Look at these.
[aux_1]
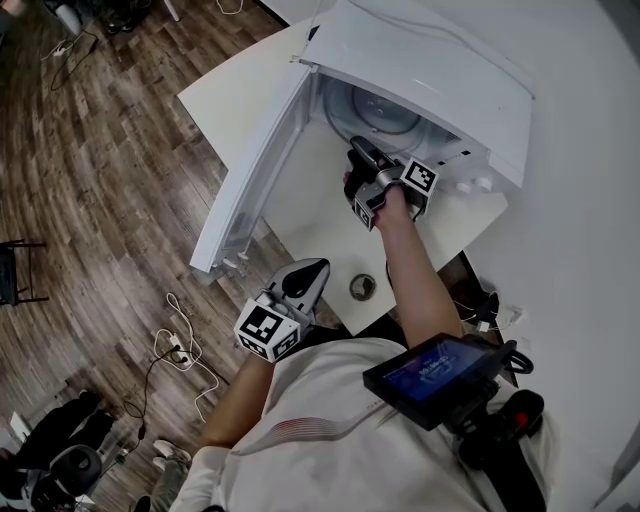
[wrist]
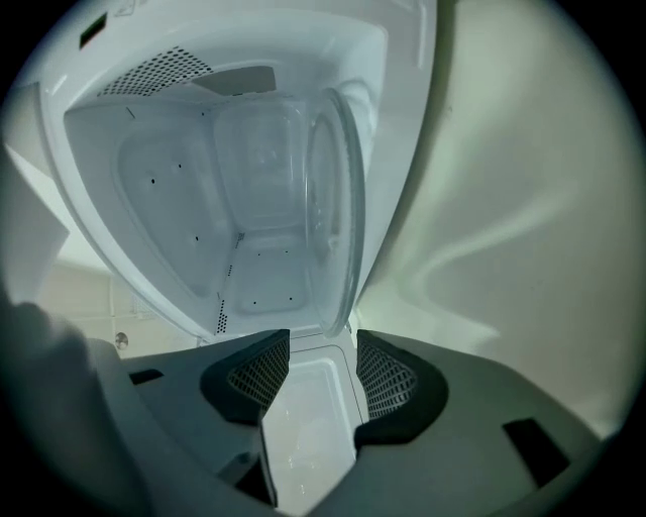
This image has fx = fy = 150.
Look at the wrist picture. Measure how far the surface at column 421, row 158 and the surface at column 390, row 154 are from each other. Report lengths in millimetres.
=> 35mm
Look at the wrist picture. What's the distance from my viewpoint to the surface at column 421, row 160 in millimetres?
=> 79mm
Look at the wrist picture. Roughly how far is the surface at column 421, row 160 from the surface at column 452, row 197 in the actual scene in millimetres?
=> 34mm
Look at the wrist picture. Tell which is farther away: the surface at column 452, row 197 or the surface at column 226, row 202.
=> the surface at column 226, row 202
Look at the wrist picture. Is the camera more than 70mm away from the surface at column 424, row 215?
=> yep
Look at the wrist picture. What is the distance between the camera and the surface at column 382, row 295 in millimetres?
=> 153mm
